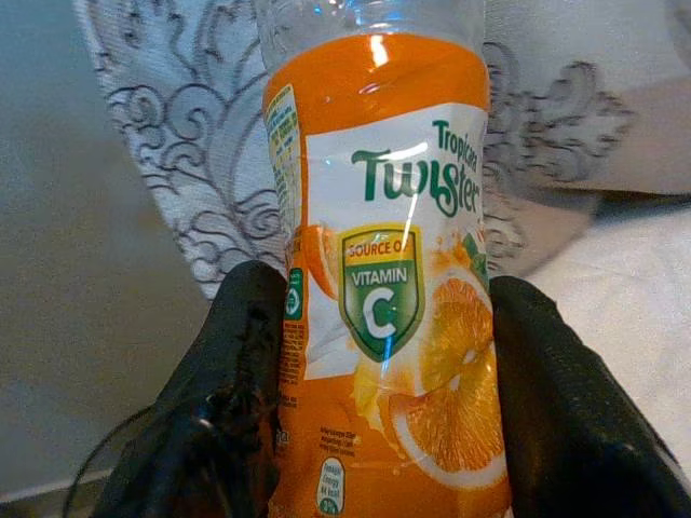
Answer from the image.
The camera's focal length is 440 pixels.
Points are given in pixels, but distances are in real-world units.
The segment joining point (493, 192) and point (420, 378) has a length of 22 cm.
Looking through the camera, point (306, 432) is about 7 cm away.
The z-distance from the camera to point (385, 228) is 7 cm.
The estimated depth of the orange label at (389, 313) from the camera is 7 cm.
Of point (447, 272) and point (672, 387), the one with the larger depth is point (672, 387).
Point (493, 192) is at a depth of 27 cm.
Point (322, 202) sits 8 cm from the camera.
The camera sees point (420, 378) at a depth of 7 cm.
